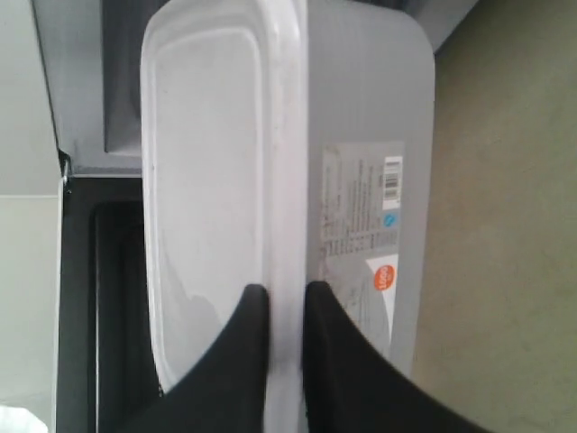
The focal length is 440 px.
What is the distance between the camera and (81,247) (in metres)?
0.332

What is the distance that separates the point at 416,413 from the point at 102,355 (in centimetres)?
30.0

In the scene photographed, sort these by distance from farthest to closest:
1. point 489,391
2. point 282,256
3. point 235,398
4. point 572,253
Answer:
point 489,391, point 572,253, point 282,256, point 235,398

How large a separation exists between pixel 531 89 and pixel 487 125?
37 millimetres

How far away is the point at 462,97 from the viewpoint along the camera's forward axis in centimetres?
31.5

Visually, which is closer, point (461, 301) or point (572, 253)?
point (572, 253)

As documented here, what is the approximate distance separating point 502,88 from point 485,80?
1.6cm

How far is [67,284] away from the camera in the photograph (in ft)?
1.052

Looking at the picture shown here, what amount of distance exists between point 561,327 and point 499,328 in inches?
1.74

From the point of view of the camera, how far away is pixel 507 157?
0.280 m

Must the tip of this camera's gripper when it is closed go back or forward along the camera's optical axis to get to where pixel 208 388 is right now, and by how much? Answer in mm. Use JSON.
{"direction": "back", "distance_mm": 50}

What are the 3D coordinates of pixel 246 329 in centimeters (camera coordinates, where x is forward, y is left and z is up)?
(9.0, 0.8, -2.7)

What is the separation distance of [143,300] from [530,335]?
0.260 m

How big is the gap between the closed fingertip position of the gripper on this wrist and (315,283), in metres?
0.015

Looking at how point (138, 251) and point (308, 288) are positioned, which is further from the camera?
point (138, 251)

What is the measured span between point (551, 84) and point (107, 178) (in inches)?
12.29

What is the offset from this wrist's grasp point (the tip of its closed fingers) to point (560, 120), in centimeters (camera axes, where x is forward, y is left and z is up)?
(12.6, -15.0, 7.5)

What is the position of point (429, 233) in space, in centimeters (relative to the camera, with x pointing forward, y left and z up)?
(35.1, -11.2, -2.8)

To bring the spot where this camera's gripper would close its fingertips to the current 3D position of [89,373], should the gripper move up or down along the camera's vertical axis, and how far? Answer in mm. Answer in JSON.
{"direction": "down", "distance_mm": 87}

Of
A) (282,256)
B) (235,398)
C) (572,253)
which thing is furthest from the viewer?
(572,253)

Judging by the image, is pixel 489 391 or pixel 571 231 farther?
pixel 489 391

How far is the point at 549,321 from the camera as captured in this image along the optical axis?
255 mm

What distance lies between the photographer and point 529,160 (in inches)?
10.45

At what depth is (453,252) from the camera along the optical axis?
326 millimetres

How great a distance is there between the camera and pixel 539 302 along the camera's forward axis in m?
0.261

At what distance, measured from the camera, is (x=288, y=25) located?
4.10 inches

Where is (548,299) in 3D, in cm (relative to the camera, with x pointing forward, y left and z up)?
(25.5, -14.9, -5.8)
